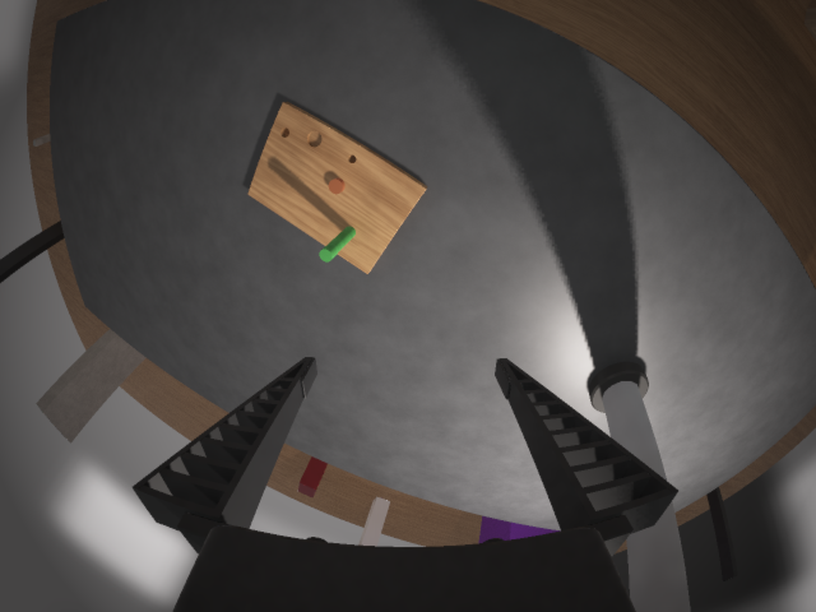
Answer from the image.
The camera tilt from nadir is 36°.
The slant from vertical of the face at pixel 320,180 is 90°.
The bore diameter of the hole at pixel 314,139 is 2cm.
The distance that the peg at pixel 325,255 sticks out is 6cm.
